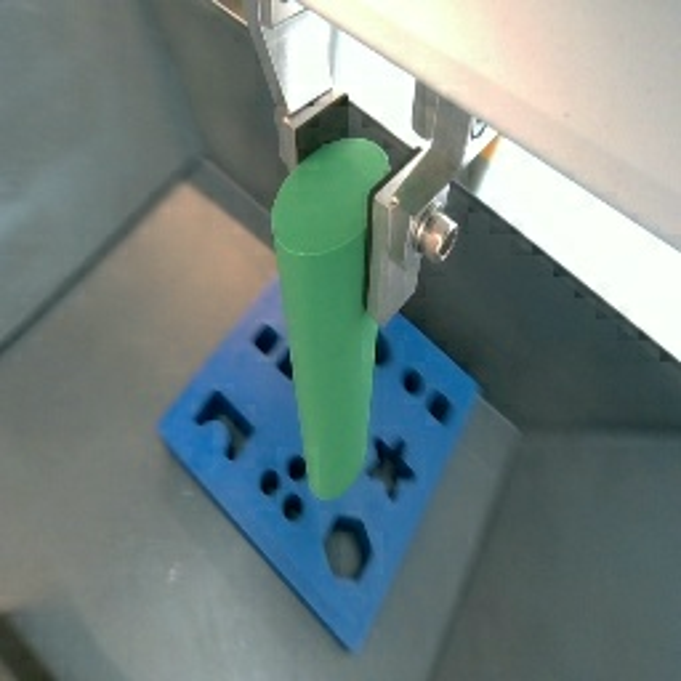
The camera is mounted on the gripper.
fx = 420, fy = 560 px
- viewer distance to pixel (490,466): 0.455 meters.
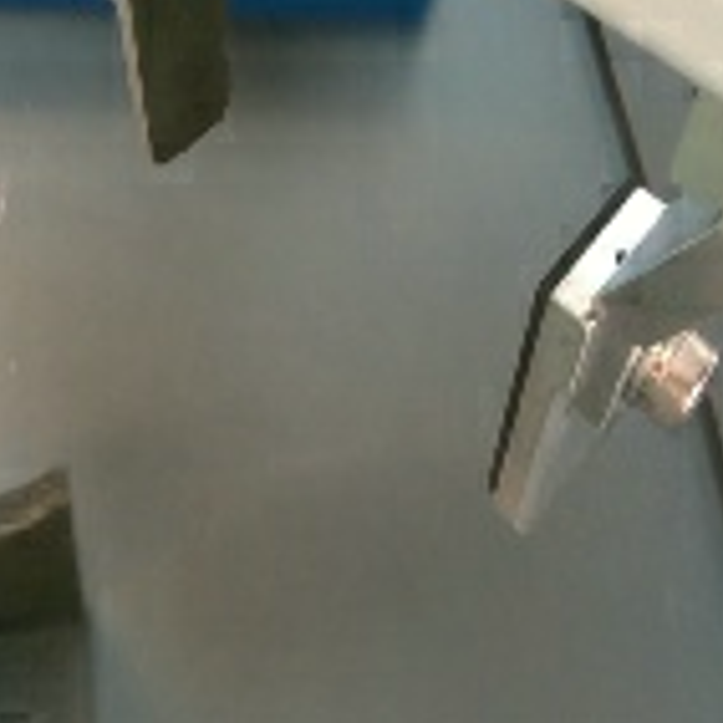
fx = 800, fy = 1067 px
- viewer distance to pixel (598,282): 0.109 meters.
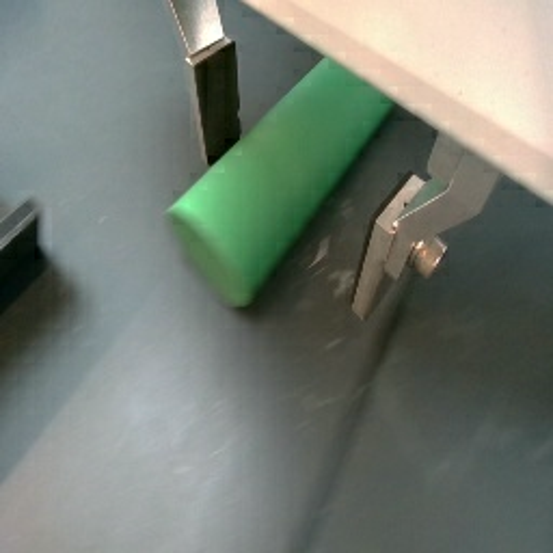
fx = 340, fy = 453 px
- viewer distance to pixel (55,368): 0.129 meters.
